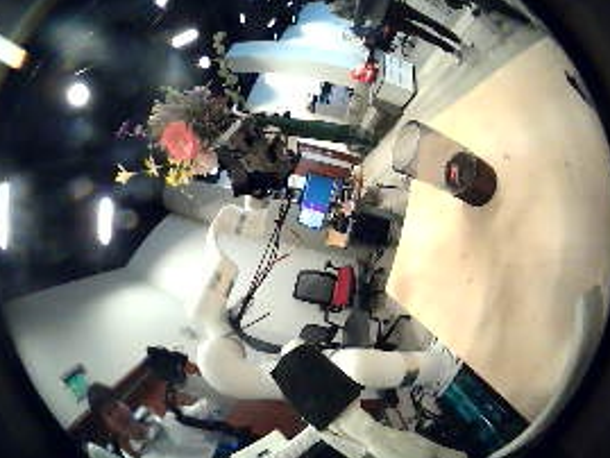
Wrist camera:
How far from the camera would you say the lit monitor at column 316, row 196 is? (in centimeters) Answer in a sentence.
The lit monitor at column 316, row 196 has a depth from the camera of 198.0 centimeters.
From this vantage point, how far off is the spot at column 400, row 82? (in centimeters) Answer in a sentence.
Relative to the camera, the spot at column 400, row 82 sits at a depth of 173.8 centimeters.
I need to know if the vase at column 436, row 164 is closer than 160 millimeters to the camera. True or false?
false
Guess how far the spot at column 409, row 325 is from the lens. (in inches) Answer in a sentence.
The z-distance from the camera to the spot at column 409, row 325 is 50.7 inches.
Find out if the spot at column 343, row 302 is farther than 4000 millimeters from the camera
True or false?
false
